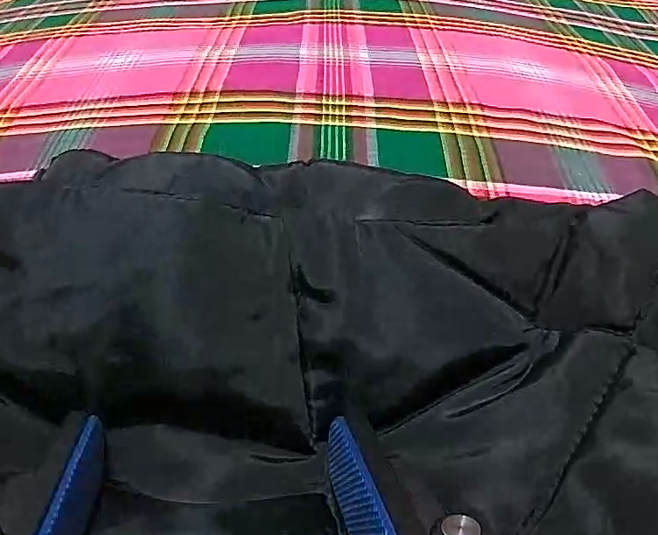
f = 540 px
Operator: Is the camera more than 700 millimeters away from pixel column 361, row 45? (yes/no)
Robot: No
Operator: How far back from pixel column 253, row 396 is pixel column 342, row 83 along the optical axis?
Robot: 185 millimeters
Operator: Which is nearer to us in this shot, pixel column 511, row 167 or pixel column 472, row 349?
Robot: Pixel column 472, row 349
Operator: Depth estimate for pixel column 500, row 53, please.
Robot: 342 millimeters
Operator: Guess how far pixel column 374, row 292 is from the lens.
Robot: 134 millimeters
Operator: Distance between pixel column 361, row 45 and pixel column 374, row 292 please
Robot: 255 millimeters
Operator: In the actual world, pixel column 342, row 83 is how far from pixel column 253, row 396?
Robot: 230 millimeters
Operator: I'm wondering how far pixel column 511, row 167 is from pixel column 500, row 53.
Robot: 133 millimeters
